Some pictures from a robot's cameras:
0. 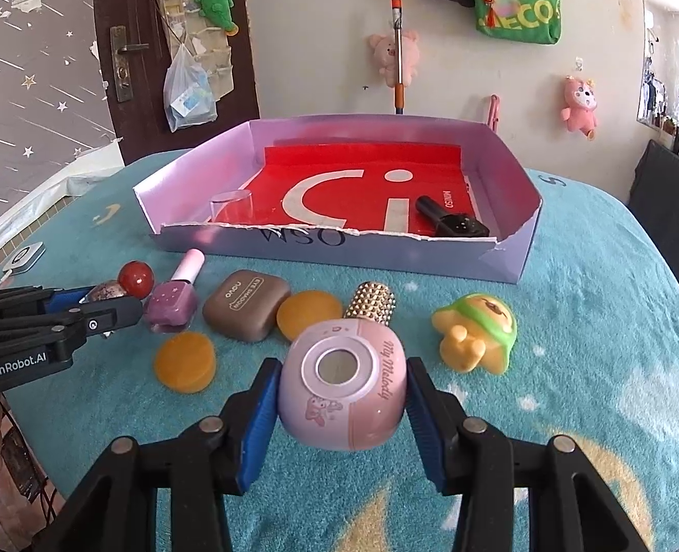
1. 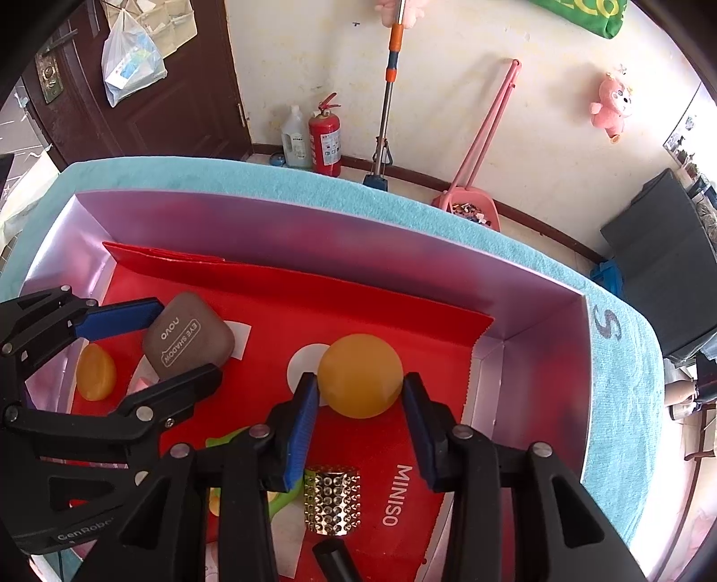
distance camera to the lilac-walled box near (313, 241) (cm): 10.6
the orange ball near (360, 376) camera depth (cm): 11.4
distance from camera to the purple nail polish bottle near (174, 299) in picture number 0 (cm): 18.6
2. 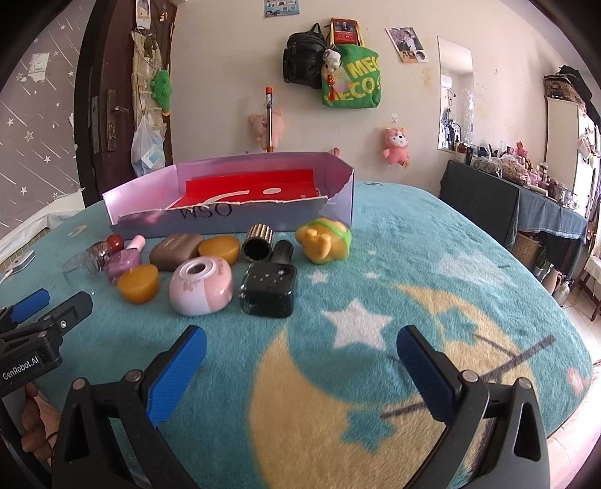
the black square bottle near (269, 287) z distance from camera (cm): 13.1
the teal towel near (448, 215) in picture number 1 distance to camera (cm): 18.0
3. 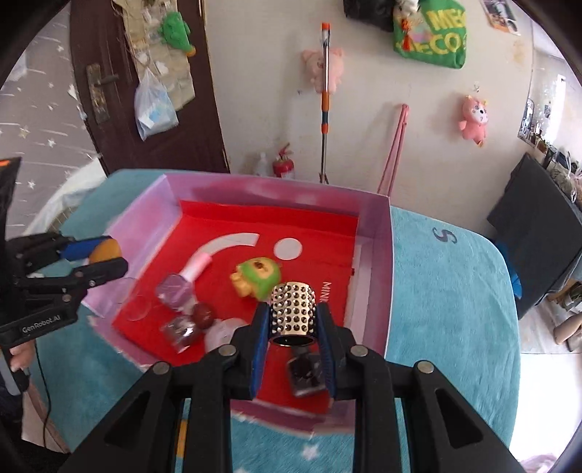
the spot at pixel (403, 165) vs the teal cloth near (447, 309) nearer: teal cloth near (447, 309)
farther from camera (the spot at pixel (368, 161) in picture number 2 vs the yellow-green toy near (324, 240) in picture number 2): spot at pixel (368, 161) in picture number 2
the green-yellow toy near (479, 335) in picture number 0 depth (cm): 13.4
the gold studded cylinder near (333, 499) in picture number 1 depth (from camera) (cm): 9.2
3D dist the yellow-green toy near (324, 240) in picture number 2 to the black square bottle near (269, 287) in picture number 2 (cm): 5.9
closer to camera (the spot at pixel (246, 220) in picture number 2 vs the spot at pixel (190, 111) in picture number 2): spot at pixel (246, 220) in picture number 2
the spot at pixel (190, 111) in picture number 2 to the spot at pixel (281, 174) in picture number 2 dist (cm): 121.7
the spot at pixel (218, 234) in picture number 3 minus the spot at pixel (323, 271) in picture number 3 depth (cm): 4.5
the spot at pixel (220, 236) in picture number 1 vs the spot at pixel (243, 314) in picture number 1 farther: spot at pixel (243, 314) in picture number 1
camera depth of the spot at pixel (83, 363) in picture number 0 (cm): 16.6
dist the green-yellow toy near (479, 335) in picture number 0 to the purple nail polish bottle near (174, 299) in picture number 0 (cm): 18.2
